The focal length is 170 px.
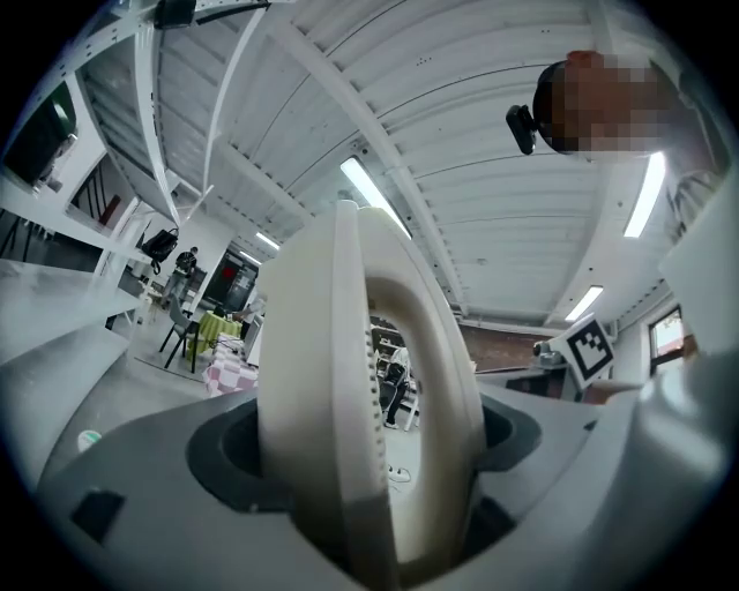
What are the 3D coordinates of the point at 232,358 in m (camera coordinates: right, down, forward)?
(-0.796, 0.352, 0.815)

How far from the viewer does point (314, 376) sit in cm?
6.5

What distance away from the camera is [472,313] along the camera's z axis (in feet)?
13.48

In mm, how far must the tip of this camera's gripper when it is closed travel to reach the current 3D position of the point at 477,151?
1964

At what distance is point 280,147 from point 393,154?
153.9 centimetres

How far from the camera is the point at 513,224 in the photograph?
165.4 cm

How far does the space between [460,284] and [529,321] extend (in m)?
2.11

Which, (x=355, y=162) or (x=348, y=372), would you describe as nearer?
(x=348, y=372)

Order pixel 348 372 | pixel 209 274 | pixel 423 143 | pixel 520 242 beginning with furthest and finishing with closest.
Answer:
1. pixel 209 274
2. pixel 520 242
3. pixel 423 143
4. pixel 348 372

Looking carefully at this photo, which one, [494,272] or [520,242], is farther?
[494,272]

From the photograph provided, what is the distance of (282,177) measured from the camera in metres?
2.20

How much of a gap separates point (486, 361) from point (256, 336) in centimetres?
455.9

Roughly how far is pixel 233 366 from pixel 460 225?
104.04 inches

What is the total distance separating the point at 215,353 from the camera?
2.468ft

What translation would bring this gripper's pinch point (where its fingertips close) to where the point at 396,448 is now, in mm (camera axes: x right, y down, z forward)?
(322, 1921, 1725)

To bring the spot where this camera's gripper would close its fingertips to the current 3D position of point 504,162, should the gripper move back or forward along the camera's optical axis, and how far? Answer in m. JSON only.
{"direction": "forward", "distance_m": 1.003}

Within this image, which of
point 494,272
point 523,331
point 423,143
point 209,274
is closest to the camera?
point 423,143

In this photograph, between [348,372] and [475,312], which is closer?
[348,372]

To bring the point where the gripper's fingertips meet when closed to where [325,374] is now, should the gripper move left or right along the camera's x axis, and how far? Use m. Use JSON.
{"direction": "left", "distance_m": 0.026}

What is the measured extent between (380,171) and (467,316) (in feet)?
12.83

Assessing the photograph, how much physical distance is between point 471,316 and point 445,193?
3398 mm

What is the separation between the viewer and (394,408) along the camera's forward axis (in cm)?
257.1

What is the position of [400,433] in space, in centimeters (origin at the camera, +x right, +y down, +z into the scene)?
(45.7, 216.7, 233.2)

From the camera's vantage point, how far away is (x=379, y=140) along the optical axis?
4.069 ft

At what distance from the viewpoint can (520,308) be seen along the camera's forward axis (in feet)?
10.52

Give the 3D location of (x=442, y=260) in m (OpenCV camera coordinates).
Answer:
(1.130, -0.585, 2.605)

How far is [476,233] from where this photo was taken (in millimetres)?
2062
